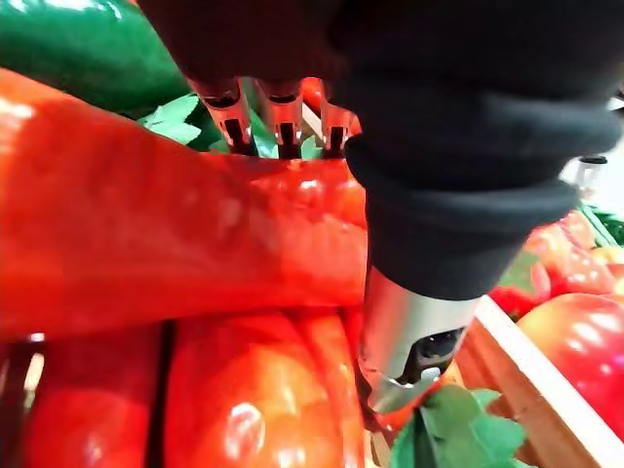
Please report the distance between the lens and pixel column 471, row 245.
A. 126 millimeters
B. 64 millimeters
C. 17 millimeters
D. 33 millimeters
B
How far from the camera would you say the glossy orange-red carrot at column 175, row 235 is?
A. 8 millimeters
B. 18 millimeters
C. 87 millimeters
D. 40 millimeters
C
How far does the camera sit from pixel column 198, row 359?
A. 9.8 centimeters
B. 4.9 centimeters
A
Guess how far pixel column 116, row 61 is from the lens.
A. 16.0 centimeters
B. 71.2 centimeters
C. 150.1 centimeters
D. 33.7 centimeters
A
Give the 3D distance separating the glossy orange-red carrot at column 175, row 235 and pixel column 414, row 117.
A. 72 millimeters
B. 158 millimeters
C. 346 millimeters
A
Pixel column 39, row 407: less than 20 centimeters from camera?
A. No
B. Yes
B
